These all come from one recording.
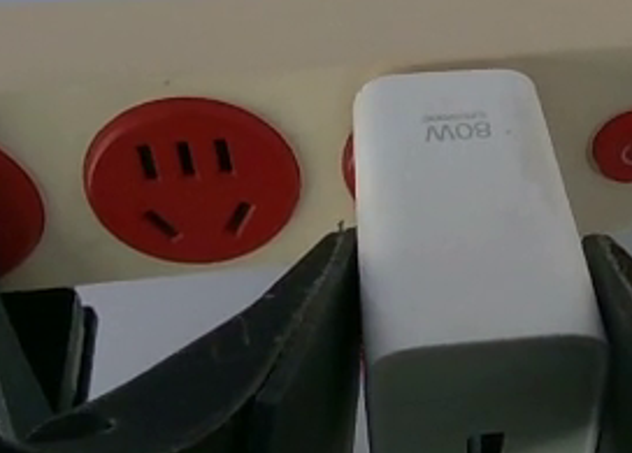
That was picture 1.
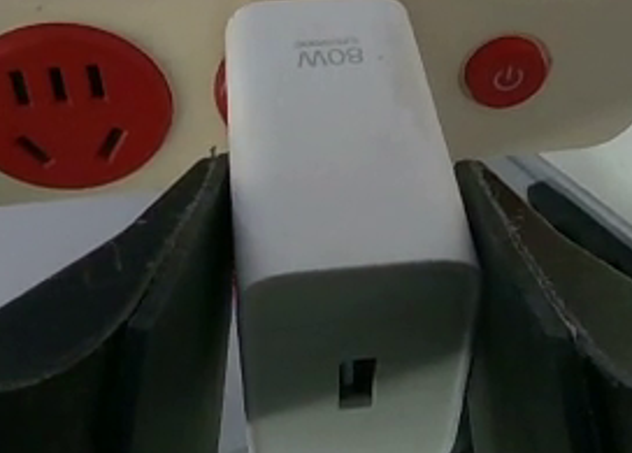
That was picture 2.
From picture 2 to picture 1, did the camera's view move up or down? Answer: up
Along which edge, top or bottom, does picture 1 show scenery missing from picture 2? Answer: top
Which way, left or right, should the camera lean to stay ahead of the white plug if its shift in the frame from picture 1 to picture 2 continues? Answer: left
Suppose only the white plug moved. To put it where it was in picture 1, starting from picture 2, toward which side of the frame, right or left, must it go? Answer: right
